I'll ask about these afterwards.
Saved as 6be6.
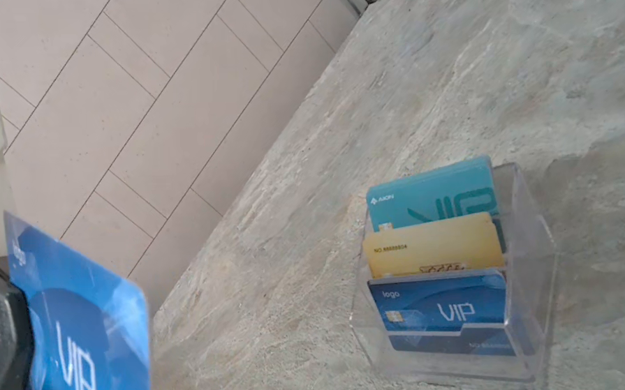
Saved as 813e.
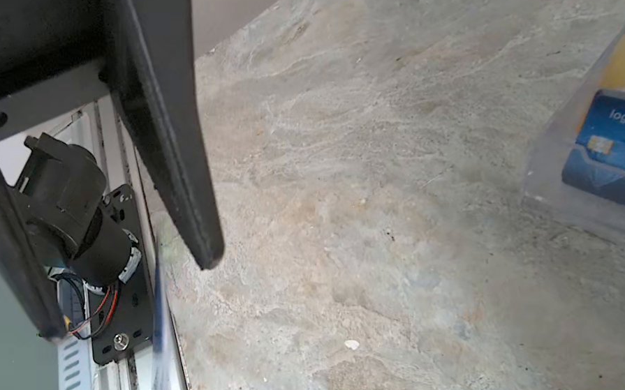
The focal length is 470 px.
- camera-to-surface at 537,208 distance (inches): 15
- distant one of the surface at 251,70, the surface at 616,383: surface at 251,70
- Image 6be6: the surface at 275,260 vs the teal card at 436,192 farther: surface at 275,260
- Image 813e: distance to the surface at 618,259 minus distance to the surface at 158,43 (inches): 10
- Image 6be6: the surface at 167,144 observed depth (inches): 28
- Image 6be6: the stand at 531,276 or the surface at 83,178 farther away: surface at 83,178
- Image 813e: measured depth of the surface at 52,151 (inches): 14
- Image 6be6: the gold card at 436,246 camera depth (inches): 14
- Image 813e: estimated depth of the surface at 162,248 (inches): 18
